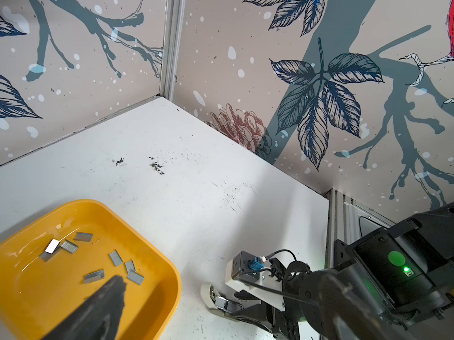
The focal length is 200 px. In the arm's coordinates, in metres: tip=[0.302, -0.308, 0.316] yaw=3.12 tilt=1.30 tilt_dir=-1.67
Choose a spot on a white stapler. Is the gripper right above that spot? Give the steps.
White stapler: pixel (219, 299)
Spot straight below the gripper: below the image
Gap right in the image ≈ 0.082 m
Gap up in the image ≈ 0.079 m
Image right, in the arm's axes = (cos(yaw), sin(yaw)) = (cos(3.12), sin(3.12)) = (-1.000, 0.022)
Image up, in the arm's axes = (-sin(yaw), cos(yaw)) = (-0.022, -1.000)
Move = gap right * image right + gap up * image up = 0.082 * (-1.000, 0.022) + 0.079 * (-0.022, -1.000) = (-0.084, -0.077) m
Goal = tip + move = (0.302, -0.308) + (-0.084, -0.077) = (0.218, -0.385) m
Length of the move = sqrt((-0.084)^2 + (-0.077)^2) = 0.114 m
Lined up (within 0.02 m)? 0.114 >= 0.02, so no
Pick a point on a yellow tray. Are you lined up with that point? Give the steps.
Yellow tray: pixel (160, 273)
Spot straight below the gripper: below the image
Gap right in the image ≈ -0.028 m
Gap up in the image ≈ 0.107 m
Image right, in the arm's axes = (cos(yaw), sin(yaw)) = (cos(3.12), sin(3.12)) = (-1.000, 0.022)
Image up, in the arm's axes = (-sin(yaw), cos(yaw)) = (-0.022, -1.000)
Move = gap right * image right + gap up * image up = -0.028 * (-1.000, 0.022) + 0.107 * (-0.022, -1.000) = (0.026, -0.108) m
Goal = tip + move = (0.302, -0.308) + (0.026, -0.108) = (0.328, -0.416) m
Length of the move = sqrt(0.026^2 + (-0.108)^2) = 0.111 m
Lined up (within 0.02 m)? 0.111 >= 0.02, so no
